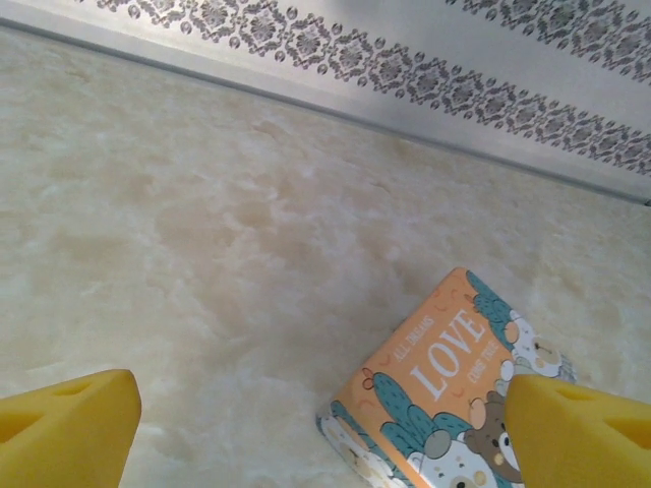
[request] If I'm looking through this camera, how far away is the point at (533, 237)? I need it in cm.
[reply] Roughly 55.1cm.
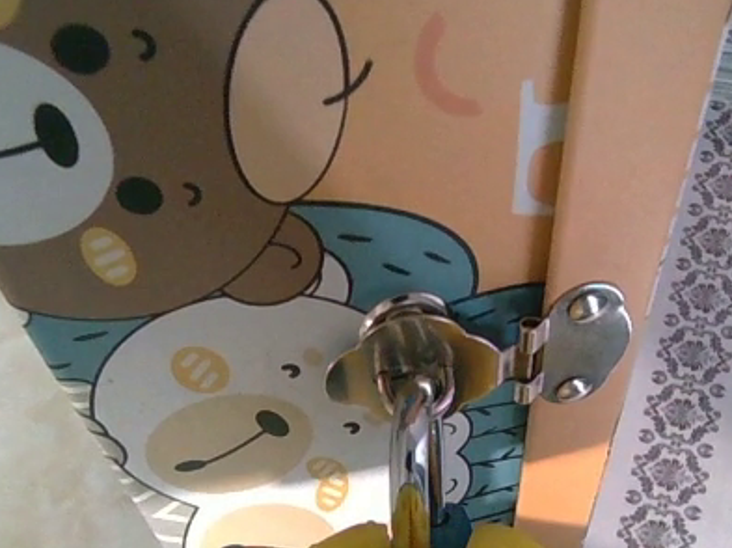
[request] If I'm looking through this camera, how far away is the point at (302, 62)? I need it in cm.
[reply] Roughly 6.4cm.
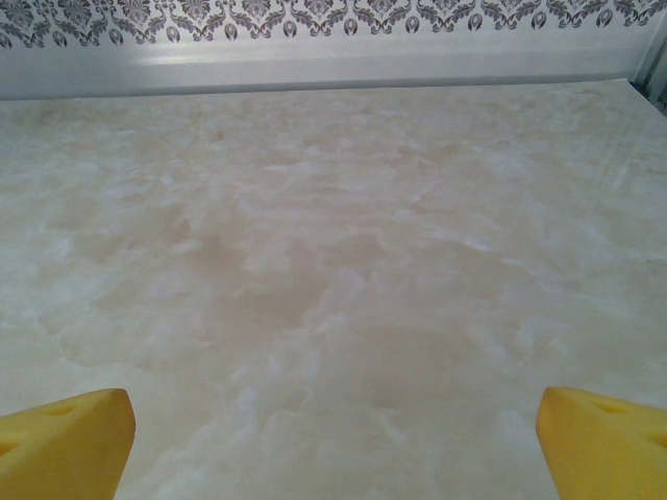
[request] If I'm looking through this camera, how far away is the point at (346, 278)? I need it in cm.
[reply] Roughly 22.9cm.
